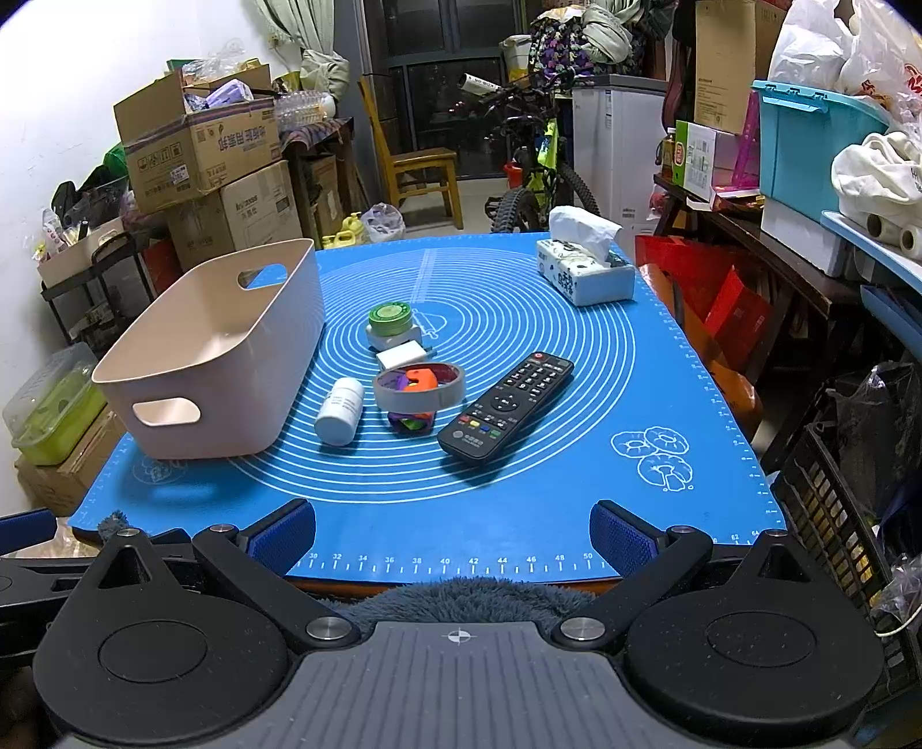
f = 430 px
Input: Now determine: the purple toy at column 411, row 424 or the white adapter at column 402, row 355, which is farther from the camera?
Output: The white adapter
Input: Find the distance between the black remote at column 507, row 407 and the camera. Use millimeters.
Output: Approximately 362 mm
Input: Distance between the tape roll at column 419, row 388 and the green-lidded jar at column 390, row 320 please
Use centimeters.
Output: Approximately 10.1 cm
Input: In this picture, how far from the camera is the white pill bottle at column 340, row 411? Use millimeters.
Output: Approximately 360 mm
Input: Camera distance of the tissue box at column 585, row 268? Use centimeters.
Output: Approximately 50.3 cm
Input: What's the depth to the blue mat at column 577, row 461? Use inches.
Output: Approximately 13.3 in
